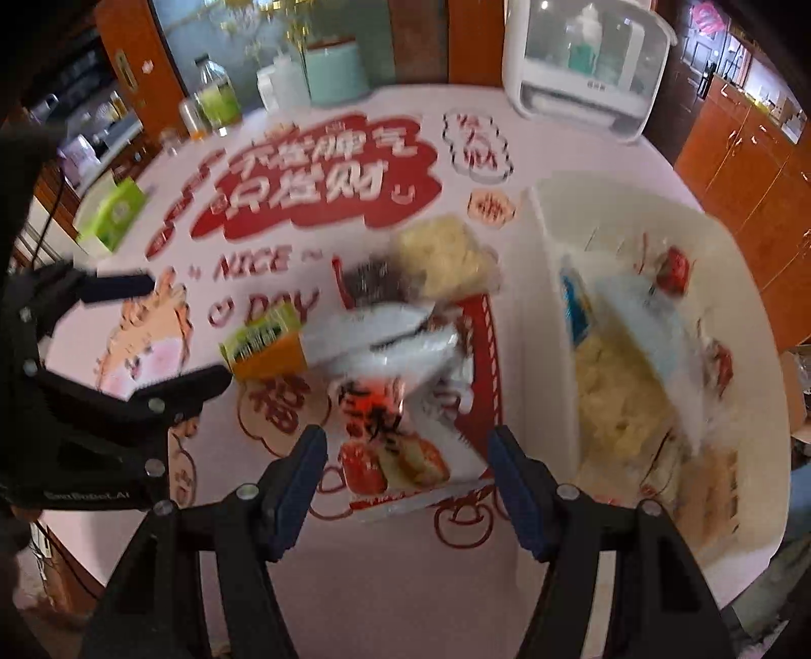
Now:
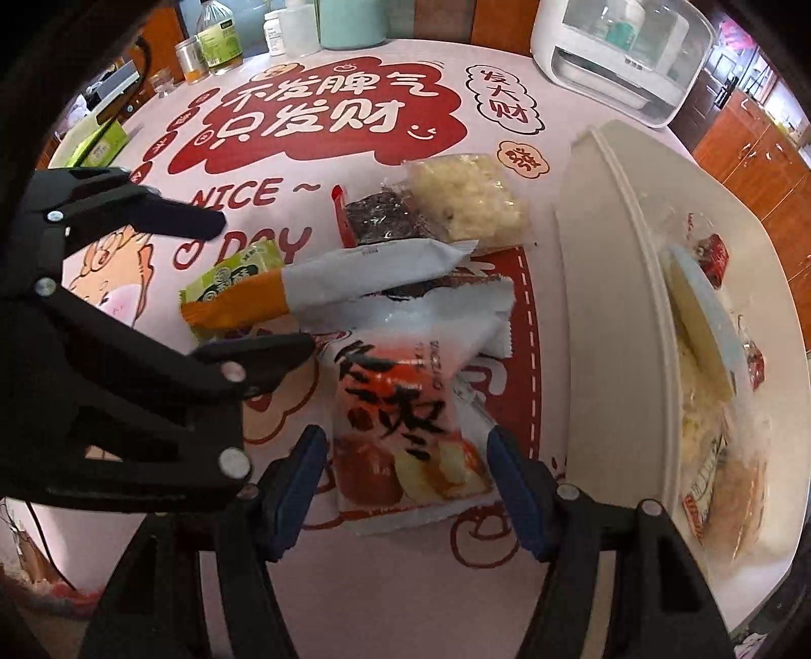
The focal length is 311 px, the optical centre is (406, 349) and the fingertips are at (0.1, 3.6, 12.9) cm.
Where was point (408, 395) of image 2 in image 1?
[379, 411]
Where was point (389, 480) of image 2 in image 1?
[377, 474]
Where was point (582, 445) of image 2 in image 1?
[532, 448]
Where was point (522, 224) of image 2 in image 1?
[479, 277]
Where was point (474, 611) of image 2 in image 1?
[458, 585]
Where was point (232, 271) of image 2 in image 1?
[261, 330]
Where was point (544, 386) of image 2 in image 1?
[505, 403]
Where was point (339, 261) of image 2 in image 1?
[338, 325]
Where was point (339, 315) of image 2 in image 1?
[339, 363]
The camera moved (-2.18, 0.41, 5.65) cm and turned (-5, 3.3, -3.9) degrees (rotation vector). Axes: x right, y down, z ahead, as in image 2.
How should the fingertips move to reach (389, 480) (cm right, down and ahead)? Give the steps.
Match in image 1: (377, 474)
Lens distortion: small
Without the rotation = (377, 474) rotated by (5, -3.3, 3.9) degrees = (353, 442)
Shift in y = 442 - 480 = -38 px
Pixels from centre = 442 - 349 = 93 px
Depth = (focal length * move down - pixels from centre * move ahead) / shift = (311 * 0.41 - 93 * 5.65) / (-38) = (127.51 - 525.45) / (-38) = -397.94 / (-38) = 10.5 cm
Right of the camera: about -0.6 cm
Down from the camera: about 4.7 cm
Offset = (right, down, depth) - fingertips = (-0.6, 4.7, 10.5) - (0.1, 3.6, 12.9) = (-0.7, 1.1, -2.4) cm
Between the fingers? maybe
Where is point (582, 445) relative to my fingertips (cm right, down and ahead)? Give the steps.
Match in image 1: (532, 448)
Lens distortion: too large to triangulate
Depth by eye: about 13.1 cm
Right of the camera: about 8.7 cm
Down from the camera: about 4.8 cm
Offset = (right, down, depth) - fingertips = (8.7, 4.8, 13.1) - (0.1, 3.6, 12.9) = (8.6, 1.2, 0.2) cm
Between the fingers? no
